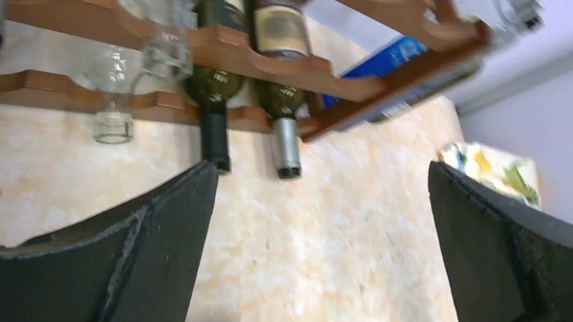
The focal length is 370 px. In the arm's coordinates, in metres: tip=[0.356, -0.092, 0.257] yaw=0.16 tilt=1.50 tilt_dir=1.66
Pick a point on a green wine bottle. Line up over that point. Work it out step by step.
Green wine bottle: at (278, 32)
Where the gripper would land: (123, 273)
Error right in the picture ≈ 0.076 m
Error up in the picture ≈ 0.273 m
Picture right, in the arm's axes = (cos(yaw), sin(yaw)) = (cos(0.16), sin(0.16)) = (0.987, 0.159)
Picture up, in the arm's axes = (-sin(yaw), cos(yaw)) = (-0.159, 0.987)
Move = error right * picture right + error up * picture up = 0.076 * (0.987, 0.159) + 0.273 * (-0.159, 0.987) = (0.032, 0.282) m
Target = tip + move = (0.356, -0.092) + (0.032, 0.282) = (0.388, 0.190) m
Distance to move = sqrt(0.032^2 + 0.282^2) = 0.284 m
Already lined up (within 0.02 m)? 0.284 >= 0.02, so no
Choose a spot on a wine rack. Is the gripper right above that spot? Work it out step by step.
Wine rack: at (64, 4)
Where the gripper would land: (123, 273)
Error right in the picture ≈ -0.110 m
Error up in the picture ≈ 0.105 m
Picture right, in the arm's axes = (cos(yaw), sin(yaw)) = (cos(0.16), sin(0.16)) = (0.987, 0.159)
Picture up, in the arm's axes = (-sin(yaw), cos(yaw)) = (-0.159, 0.987)
Move = error right * picture right + error up * picture up = -0.110 * (0.987, 0.159) + 0.105 * (-0.159, 0.987) = (-0.125, 0.086) m
Target = tip + move = (0.356, -0.092) + (-0.125, 0.086) = (0.231, -0.006) m
Distance to move = sqrt((-0.125)^2 + 0.086^2) = 0.152 m
Lined up (within 0.02 m)? 0.152 >= 0.02, so no
